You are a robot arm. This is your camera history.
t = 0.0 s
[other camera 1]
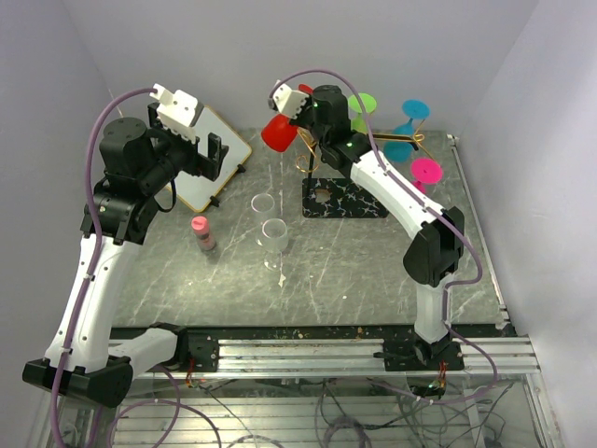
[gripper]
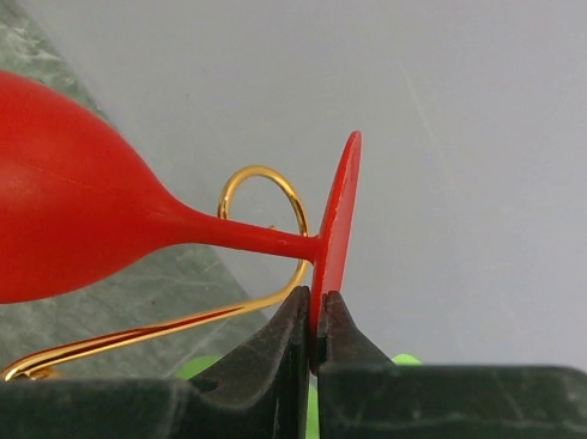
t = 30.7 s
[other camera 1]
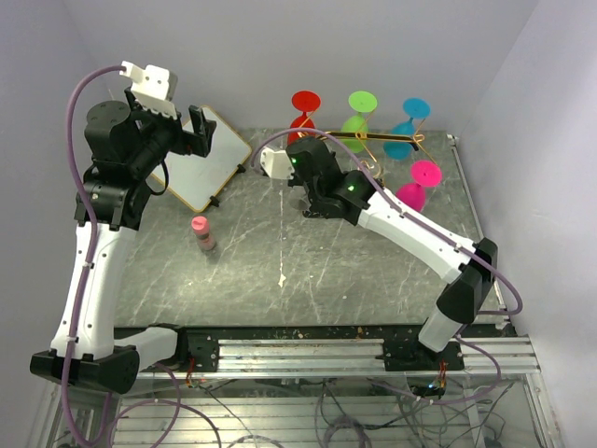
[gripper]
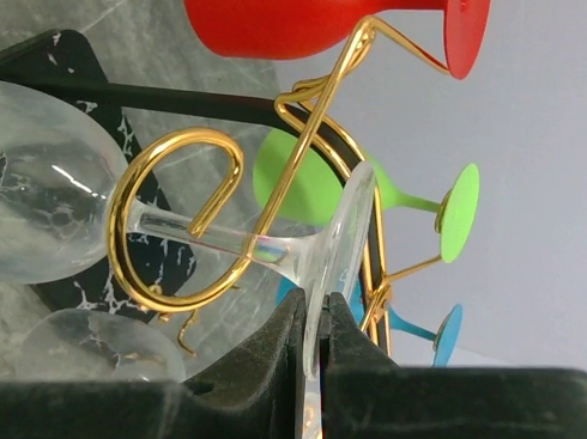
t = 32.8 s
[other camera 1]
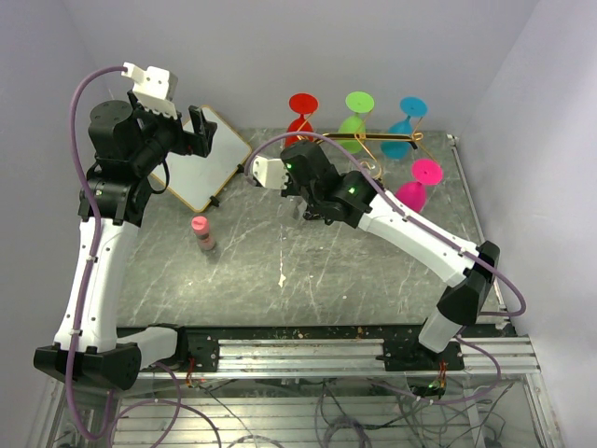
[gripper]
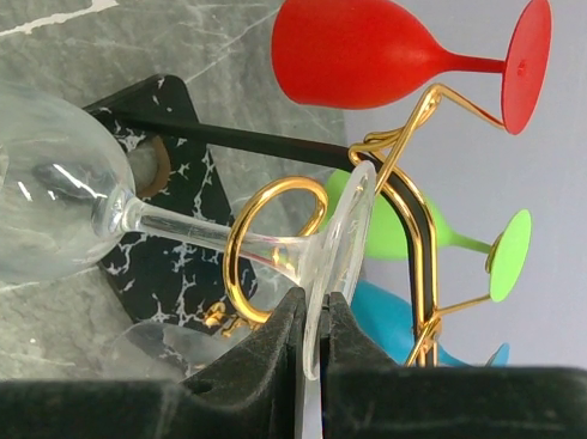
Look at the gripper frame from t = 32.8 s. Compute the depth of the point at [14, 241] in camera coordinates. roughly 15.9 cm
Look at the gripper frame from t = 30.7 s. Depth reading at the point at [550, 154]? roughly 48.5 cm
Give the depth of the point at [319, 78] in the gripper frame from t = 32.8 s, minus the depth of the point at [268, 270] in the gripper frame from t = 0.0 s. -21.6 cm
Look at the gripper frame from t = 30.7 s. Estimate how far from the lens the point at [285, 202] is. roughly 39.0 cm
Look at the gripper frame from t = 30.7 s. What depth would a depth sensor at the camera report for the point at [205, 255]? roughly 56.6 cm
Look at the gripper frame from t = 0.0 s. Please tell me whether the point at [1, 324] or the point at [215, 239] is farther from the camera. the point at [1, 324]
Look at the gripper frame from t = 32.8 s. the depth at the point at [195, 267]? roughly 48.3 cm
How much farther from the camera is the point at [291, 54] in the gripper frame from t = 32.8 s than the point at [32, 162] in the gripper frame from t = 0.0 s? 20.0 cm
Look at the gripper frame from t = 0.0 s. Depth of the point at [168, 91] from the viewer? roughly 44.7 cm
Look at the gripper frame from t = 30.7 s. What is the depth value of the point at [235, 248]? roughly 15.3 cm
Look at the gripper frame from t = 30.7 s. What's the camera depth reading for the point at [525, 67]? roughly 44.7 cm
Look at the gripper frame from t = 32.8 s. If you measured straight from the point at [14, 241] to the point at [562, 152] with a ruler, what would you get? roughly 51.0 cm
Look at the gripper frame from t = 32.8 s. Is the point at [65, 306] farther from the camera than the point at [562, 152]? no
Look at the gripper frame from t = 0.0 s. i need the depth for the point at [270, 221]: roughly 49.6 cm
